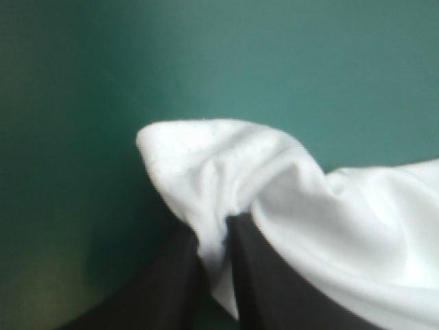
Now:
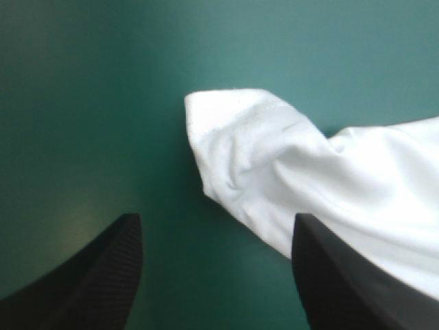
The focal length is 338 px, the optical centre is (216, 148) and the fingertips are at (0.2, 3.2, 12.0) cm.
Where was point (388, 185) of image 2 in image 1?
[396, 240]
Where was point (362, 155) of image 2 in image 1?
[362, 202]
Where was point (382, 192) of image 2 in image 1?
[388, 249]
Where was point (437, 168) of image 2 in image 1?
out of view
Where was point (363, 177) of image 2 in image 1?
[365, 229]
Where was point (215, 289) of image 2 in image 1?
out of view
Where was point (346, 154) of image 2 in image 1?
[345, 197]
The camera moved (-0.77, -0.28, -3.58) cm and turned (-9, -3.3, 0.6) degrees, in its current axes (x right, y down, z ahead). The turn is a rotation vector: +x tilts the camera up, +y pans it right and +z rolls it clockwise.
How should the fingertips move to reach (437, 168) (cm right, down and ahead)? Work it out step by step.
In image 1: out of view, so can't triangulate
Estimated depth ≈ 17.5 cm
Right of the camera ≈ 11.3 cm
Down from the camera ≈ 1.1 cm
From the fingertips = (right, down, depth) - fingertips = (11.3, 1.1, 17.5) - (0.2, 3.2, 12.0) = (11.1, -2.1, 5.5) cm
Between the fingers? no
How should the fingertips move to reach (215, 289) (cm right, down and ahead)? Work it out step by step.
In image 1: out of view, so can't triangulate
Estimated depth ≈ 18.4 cm
Right of the camera = (x - centre x) · depth / focal length = (215 - 216) · 18.4 / 338 = -0.1 cm
Down from the camera = (y - centre y) · depth / focal length = (289 - 148) · 18.4 / 338 = 7.7 cm
From the fingertips = (right, down, depth) - fingertips = (-0.1, 7.7, 18.4) - (0.2, 3.2, 12.0) = (-0.3, 4.5, 6.4) cm
Between the fingers? no
